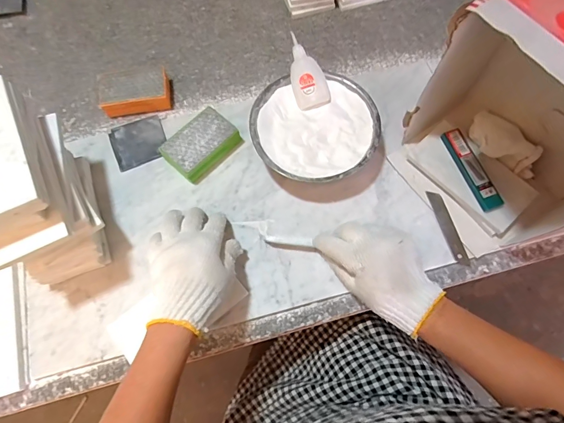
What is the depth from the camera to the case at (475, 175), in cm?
46.7
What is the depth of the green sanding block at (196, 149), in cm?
50.1
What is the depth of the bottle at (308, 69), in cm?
48.6
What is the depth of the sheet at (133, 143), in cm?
51.9
